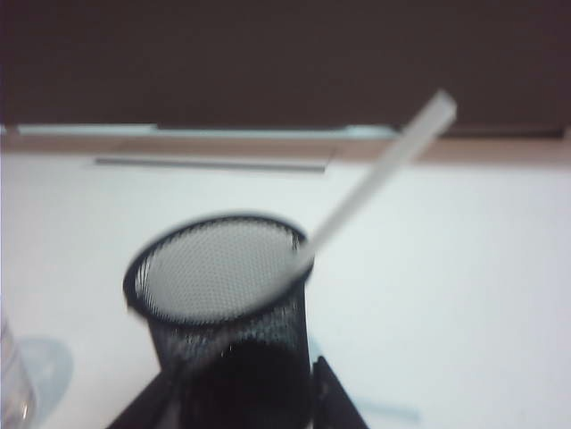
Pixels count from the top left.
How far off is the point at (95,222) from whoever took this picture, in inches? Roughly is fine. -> 18 inches.
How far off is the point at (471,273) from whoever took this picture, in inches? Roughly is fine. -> 13 inches.
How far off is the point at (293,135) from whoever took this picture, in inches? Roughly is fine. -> 27 inches.
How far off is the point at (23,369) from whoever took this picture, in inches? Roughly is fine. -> 9 inches.
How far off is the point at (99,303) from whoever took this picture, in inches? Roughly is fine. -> 13 inches.
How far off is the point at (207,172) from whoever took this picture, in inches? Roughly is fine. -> 22 inches.
